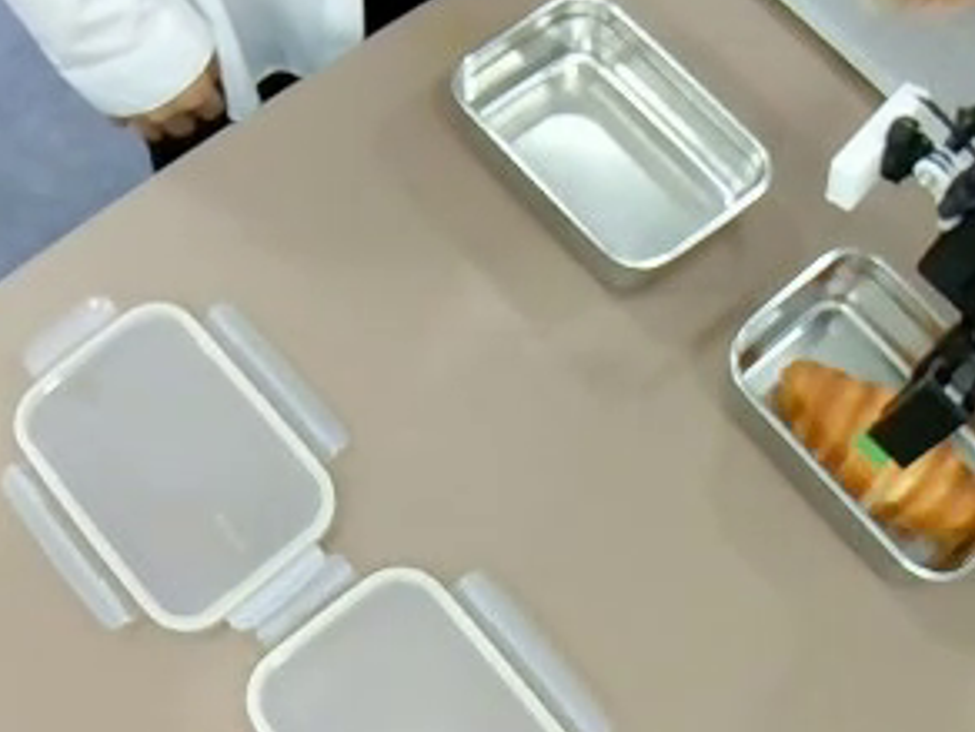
The range from the camera to the bread at column 926, row 499 is 66.1 centimeters.
The container at column 629, row 162 is approximately 18.1 centimeters in width.
From where the picture was taken, the container at column 629, row 162 is about 76.1 centimeters away.
A string stretched from the bread at column 926, row 499 to the container at column 629, row 162 would measure 28.5 centimeters.
